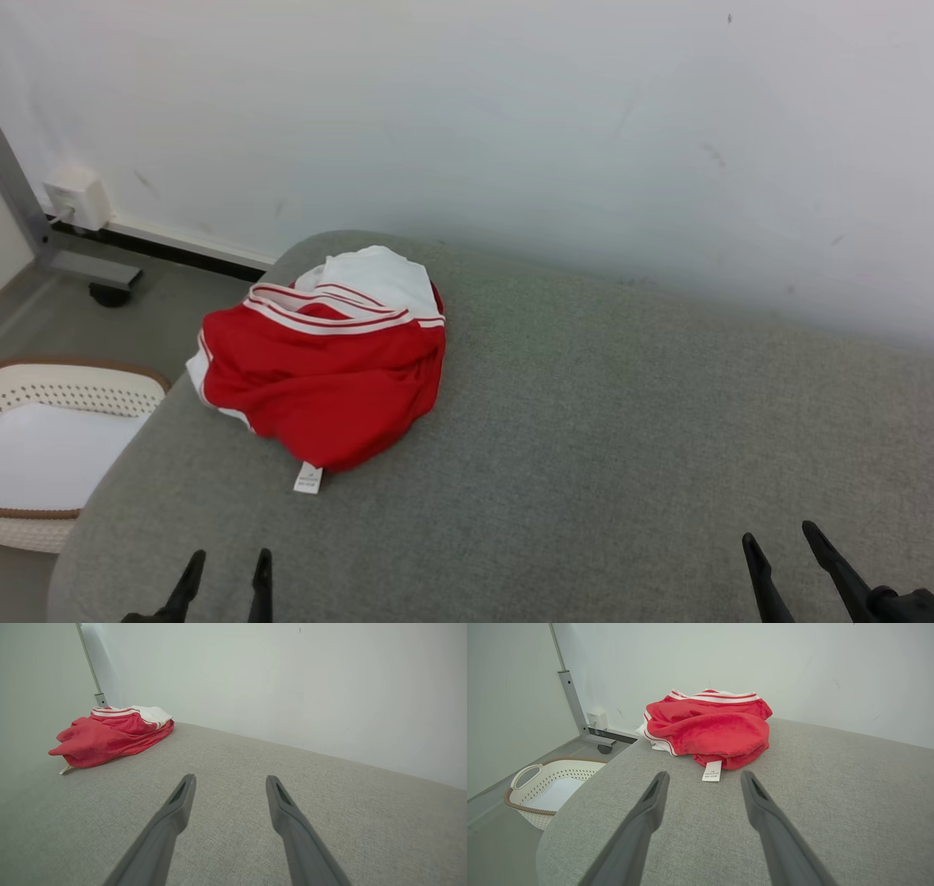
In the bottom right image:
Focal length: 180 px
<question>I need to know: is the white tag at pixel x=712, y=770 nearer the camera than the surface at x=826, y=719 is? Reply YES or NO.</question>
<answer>YES</answer>
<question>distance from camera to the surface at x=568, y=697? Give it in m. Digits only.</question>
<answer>0.835</answer>
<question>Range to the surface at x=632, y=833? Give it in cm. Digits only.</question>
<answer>6.6</answer>
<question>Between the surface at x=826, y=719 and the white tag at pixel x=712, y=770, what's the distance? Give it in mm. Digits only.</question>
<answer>572</answer>
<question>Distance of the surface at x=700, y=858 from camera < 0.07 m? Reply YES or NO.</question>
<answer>NO</answer>
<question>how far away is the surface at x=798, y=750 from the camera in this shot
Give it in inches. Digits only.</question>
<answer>12.0</answer>
